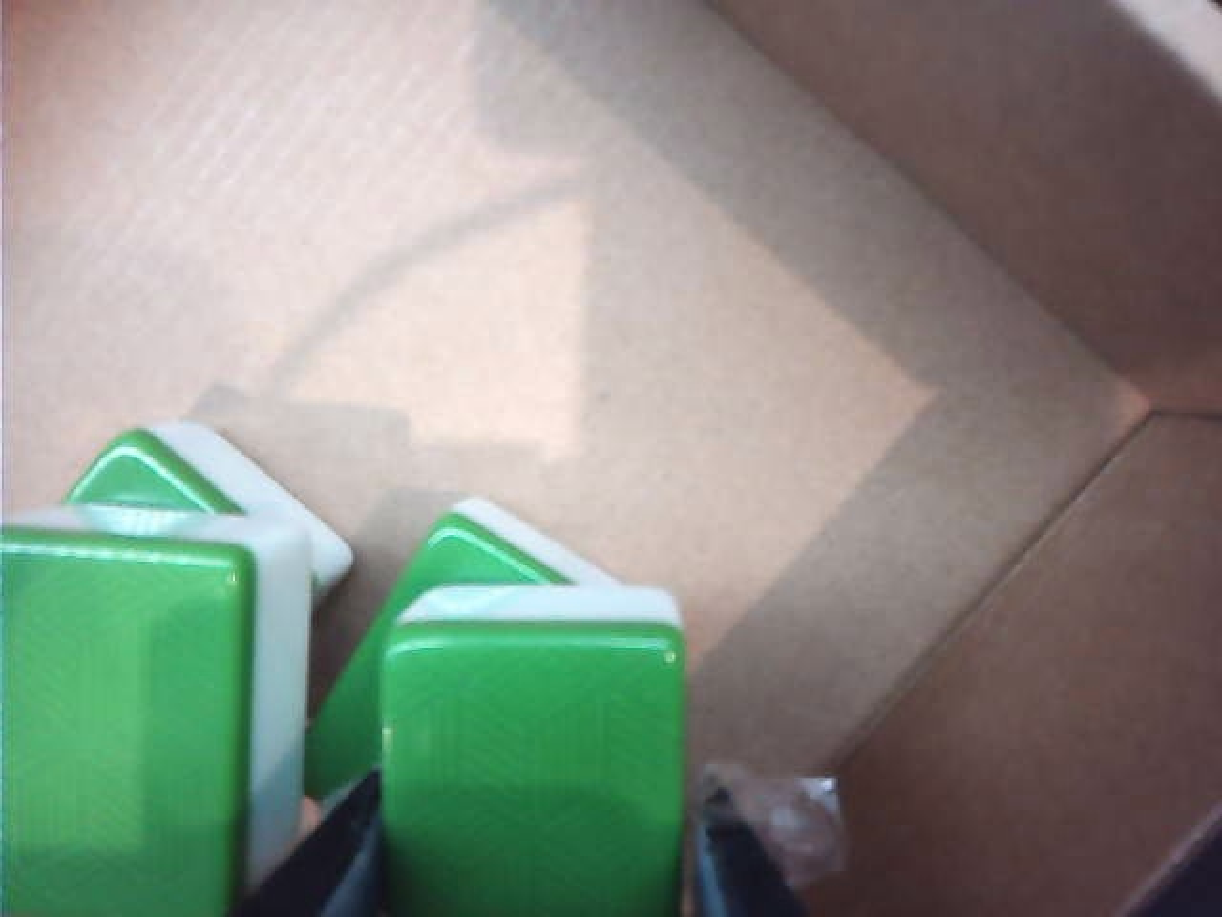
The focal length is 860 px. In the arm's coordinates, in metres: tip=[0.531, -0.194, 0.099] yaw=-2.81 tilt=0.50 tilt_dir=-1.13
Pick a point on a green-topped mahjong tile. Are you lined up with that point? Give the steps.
Green-topped mahjong tile: at (537, 747)
Where the gripper would land: (542, 808)
Gap right in the image ~ 0.000 m
Gap up in the image ~ 0.009 m
Image right, in the arm's axes = (cos(yaw), sin(yaw)) = (cos(-2.81), sin(-2.81)) = (-0.946, -0.326)
Image up, in the arm's axes = (-sin(yaw), cos(yaw)) = (0.326, -0.946)
Move = gap right * image right + gap up * image up = 0.000 * (-0.946, -0.326) + 0.009 * (0.326, -0.946) = (0.003, -0.009) m
New position = tip + move = (0.531, -0.194) + (0.003, -0.009) = (0.534, -0.203) m
Distance to move = sqrt(0.003**2 + (-0.009)**2) = 0.009 m
Lined up (within 0.02 m)? 0.009 < 0.02, so yes
